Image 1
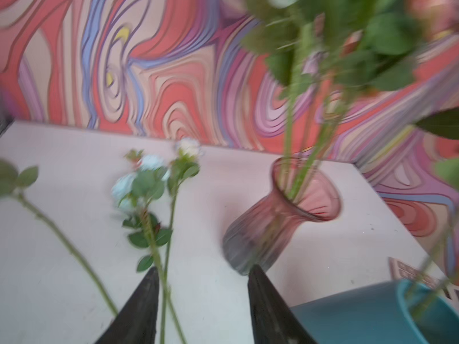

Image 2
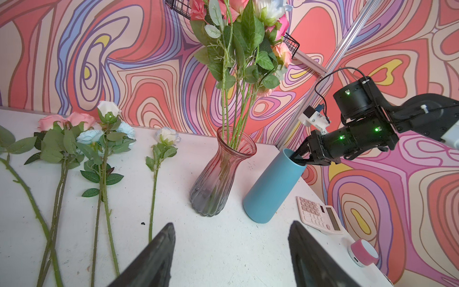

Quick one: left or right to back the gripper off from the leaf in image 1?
right
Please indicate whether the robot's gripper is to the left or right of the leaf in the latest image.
right
